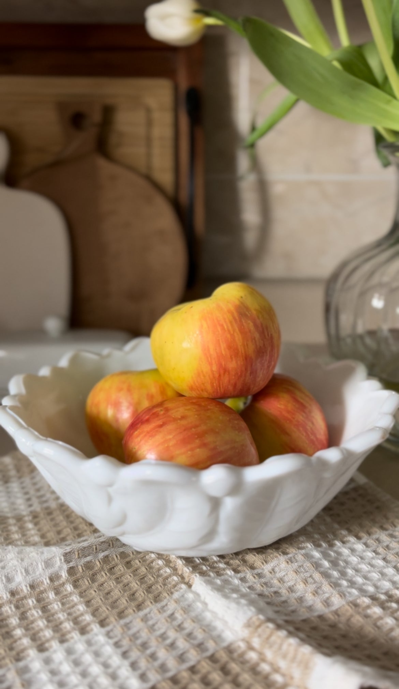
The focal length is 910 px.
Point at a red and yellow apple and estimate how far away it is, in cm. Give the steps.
Location: (189, 434)
Edges: (126, 431), (251, 438)
Size in pixels = √((251 - 126)² + (438 - 431)²) = 125 px
Real size ≈ 7.7 cm
Depth = focal length · real size / size in pixels = 910 · 7.7 / 125 = 56.1 cm
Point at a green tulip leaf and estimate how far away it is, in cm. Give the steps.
Location: (271, 119)
Edges: (245, 145), (295, 96)
Size in pixels = √((295 - 245)² + (145 - 96)²) = 70 px
Real size ≈ 5.8 cm
Depth = focal length · real size / size in pixels = 910 · 5.8 / 70 = 75.4 cm
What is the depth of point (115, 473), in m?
0.522
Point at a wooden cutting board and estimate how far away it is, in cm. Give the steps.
Location: (112, 230)
Edges: (64, 104), (149, 331)
Size in pixels = √((149 - 64)² + (331 - 104)²) = 242 px
Real size ≈ 28.6 cm
Depth = focal length · real size / size in pixels = 910 · 28.6 / 242 = 107.5 cm
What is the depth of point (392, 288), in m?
0.784
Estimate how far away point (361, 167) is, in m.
1.108
